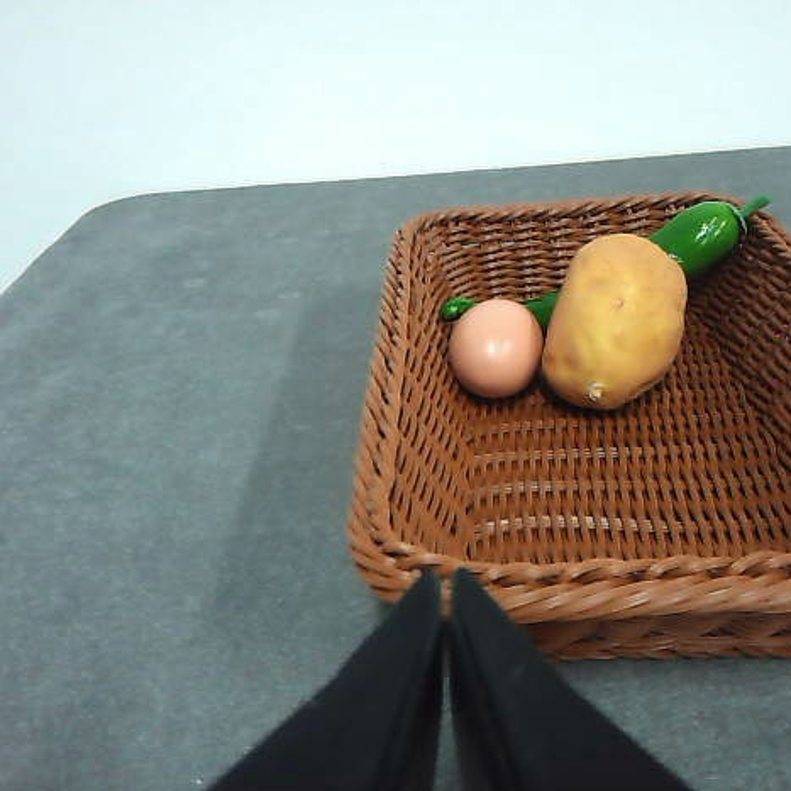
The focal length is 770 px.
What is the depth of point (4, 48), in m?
0.626
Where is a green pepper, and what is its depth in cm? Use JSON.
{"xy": [702, 232], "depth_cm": 38.7}
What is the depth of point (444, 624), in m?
0.120
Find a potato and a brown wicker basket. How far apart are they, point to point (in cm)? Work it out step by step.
Potato: at (620, 314), depth ~ 31.2 cm
Brown wicker basket: at (774, 503), depth ~ 29.5 cm
Difference in the image plane ~ 9.3 cm
Depth difference = 31.2 - 29.5 = 1.7 cm
Straight-line distance = sqrt(difference in the image plane**2 + depth difference**2) = sqrt(9.3**2 + 1.7**2) = 9.5 cm
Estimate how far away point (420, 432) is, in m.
0.284
